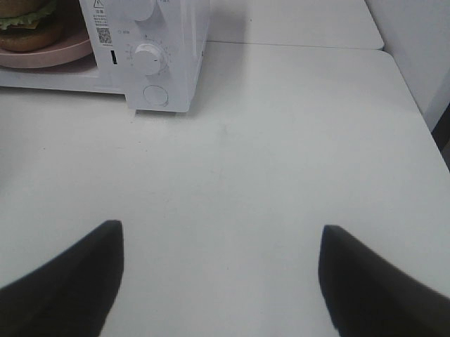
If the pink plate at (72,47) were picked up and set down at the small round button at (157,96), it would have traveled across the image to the right.
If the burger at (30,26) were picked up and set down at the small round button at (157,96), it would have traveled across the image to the right.
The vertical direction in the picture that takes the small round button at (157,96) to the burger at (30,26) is up.
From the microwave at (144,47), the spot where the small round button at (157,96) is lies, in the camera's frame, 0.00 meters right, 0.05 meters down and 0.06 meters forward.
